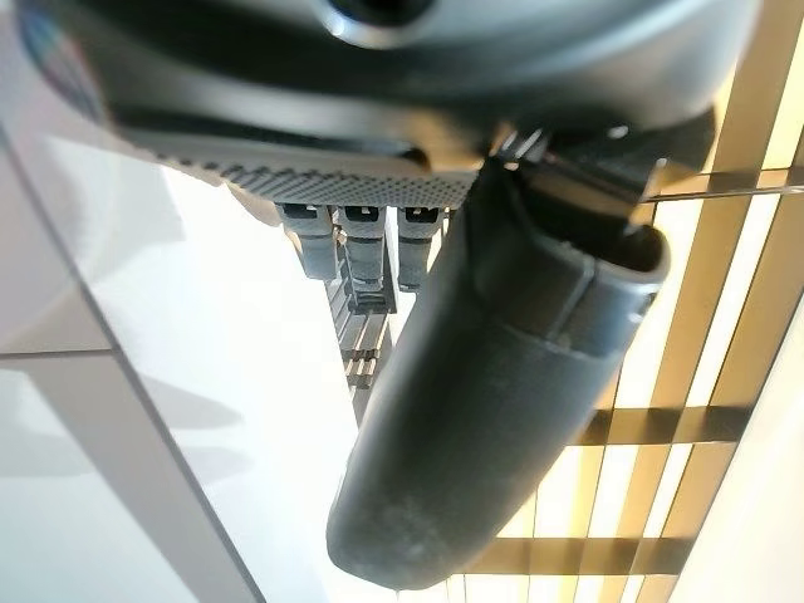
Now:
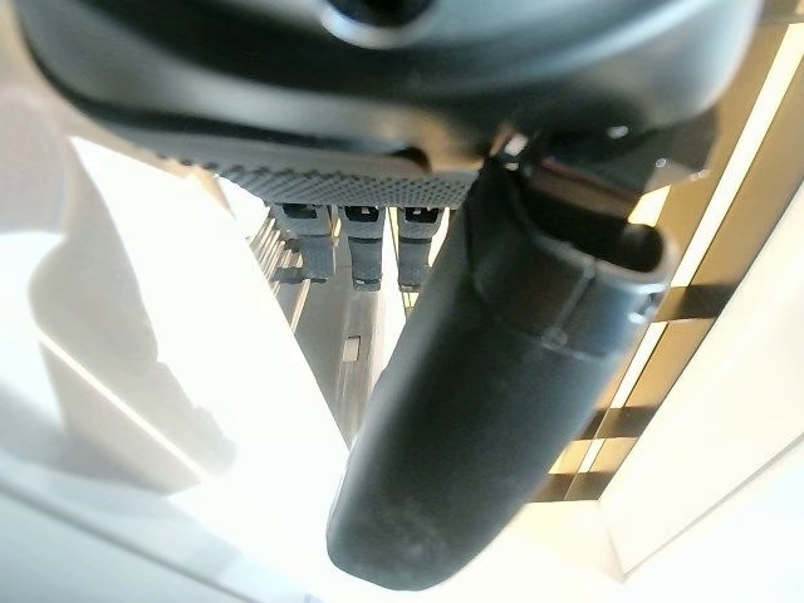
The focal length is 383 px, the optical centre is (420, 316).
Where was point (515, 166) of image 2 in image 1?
on the gripper
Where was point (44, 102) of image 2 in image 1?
[297, 288]
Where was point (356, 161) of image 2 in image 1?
on the gripper
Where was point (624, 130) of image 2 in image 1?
on the gripper
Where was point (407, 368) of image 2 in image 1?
on the gripper
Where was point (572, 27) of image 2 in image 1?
on the gripper
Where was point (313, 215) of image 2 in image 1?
on the gripper
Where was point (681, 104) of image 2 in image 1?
on the gripper
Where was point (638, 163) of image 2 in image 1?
on the gripper
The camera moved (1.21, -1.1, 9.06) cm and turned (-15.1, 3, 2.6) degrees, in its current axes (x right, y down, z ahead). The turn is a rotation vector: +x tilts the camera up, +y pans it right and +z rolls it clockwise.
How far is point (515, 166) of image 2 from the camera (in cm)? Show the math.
Same point in image 1: it moves with the camera, so can't triangulate
Depth ≈ 5.2 cm
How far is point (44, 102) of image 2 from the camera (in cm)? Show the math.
Same point in image 1: (297, 288)
Lens distortion: small
With the camera's turn undone = (297, 288) rotated by (15.1, -3, -2.6) degrees = (263, 187)
Shift in x = 263 − 44 = 219 px
Pixels from centre = 263 − 420 = -157 px
Depth = (focal length × move right − pixels from centre × move ahead) / shift = (383 × 1.21 − (-157) × 9.06) / 219 = (463.43 − (-1422.42)) / 219 = 1885.85 / 219 = 8.6 cm
